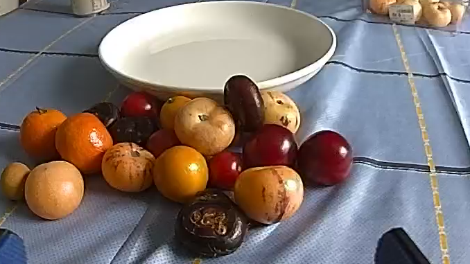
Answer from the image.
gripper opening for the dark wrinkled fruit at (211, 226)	41 millimeters
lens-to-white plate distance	516 millimeters
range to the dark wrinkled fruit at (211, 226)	252 millimeters
